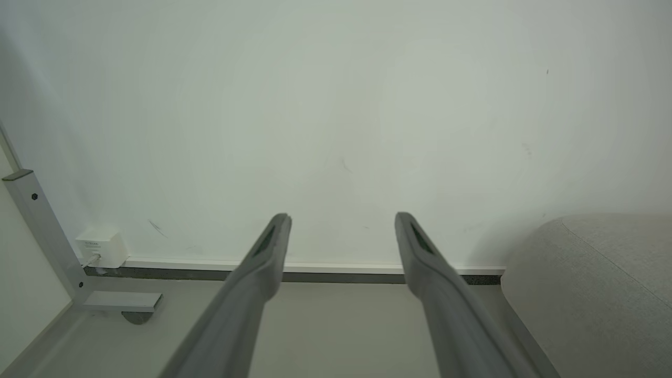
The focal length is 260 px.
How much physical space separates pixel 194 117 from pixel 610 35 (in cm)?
85.4

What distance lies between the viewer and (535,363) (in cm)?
52.3

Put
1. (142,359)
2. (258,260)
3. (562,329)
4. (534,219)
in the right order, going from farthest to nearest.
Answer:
1. (534,219)
2. (142,359)
3. (562,329)
4. (258,260)

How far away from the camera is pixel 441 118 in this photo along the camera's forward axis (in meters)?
0.543

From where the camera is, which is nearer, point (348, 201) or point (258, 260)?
point (258, 260)

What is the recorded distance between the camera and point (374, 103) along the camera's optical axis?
523mm

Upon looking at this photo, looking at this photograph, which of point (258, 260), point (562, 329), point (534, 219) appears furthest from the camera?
point (534, 219)

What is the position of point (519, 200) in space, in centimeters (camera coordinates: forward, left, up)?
(64.9, -47.1, -0.4)

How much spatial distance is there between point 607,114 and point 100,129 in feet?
3.650

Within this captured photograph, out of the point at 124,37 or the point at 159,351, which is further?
the point at 159,351

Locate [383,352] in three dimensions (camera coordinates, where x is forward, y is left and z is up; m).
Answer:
(0.580, -0.109, -0.351)

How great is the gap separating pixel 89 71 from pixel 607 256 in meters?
1.009

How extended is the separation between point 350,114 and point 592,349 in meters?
0.592

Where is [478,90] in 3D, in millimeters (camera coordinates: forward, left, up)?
(519, -290, 222)

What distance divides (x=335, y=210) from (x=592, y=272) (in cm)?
50.3

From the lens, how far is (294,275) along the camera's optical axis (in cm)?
73.3

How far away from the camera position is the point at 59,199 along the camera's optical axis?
59.1 cm

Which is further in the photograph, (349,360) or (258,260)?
(349,360)

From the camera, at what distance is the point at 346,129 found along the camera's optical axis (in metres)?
0.545

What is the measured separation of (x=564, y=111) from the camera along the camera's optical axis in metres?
0.544

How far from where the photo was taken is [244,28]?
0.453 meters

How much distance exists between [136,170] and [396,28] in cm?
62.2

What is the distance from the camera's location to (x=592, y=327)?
0.397 metres
